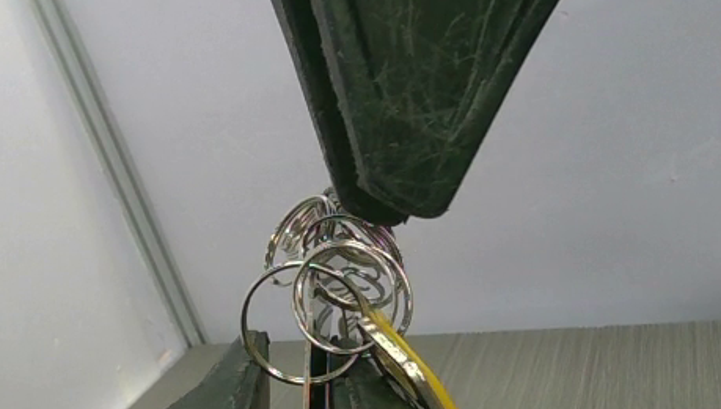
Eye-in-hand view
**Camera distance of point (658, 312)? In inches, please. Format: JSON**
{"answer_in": 27.8}

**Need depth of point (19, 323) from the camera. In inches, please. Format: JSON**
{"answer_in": 29.7}

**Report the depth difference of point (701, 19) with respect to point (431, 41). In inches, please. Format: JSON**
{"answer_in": 19.7}

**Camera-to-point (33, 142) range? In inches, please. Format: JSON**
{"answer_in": 32.0}

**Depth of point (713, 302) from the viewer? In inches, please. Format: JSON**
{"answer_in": 26.8}

